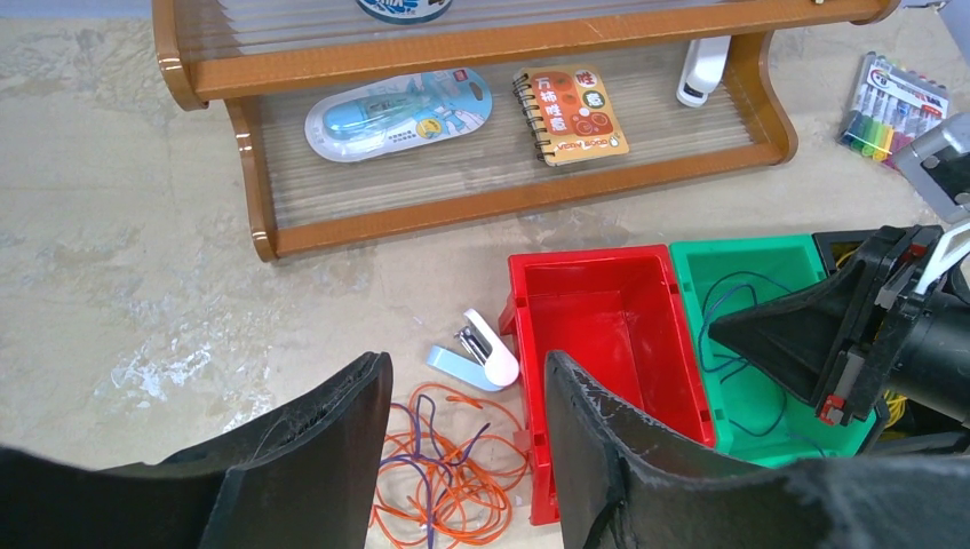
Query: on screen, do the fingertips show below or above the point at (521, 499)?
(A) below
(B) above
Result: B
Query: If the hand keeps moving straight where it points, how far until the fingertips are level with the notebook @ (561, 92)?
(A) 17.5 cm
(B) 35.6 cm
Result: B
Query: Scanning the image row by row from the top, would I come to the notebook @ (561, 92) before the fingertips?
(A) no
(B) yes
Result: B
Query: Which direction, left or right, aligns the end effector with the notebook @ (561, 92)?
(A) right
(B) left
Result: A
